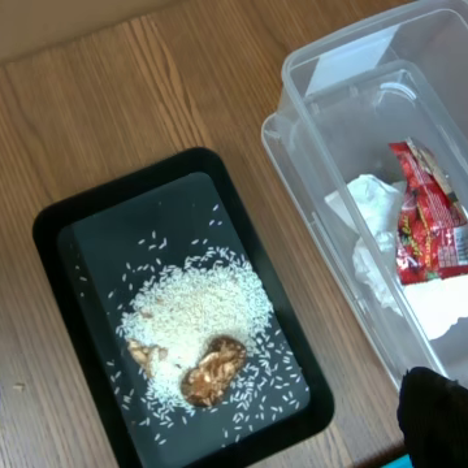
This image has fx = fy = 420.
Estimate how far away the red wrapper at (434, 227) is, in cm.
39.5
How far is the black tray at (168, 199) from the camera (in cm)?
39.4
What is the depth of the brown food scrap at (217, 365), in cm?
37.6
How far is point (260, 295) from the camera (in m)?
0.41
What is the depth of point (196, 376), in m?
0.38
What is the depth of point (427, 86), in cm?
44.6
